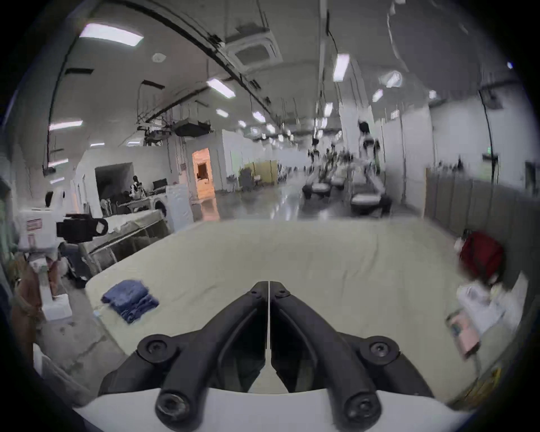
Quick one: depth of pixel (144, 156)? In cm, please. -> 548.2 cm.
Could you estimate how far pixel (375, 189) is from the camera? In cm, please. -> 223.4 cm.
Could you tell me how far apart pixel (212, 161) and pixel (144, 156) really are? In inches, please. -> 132.3 in.
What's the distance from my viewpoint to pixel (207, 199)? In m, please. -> 6.328 m.
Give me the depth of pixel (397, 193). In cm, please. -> 282.9 cm.
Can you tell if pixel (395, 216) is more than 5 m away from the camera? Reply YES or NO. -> NO.
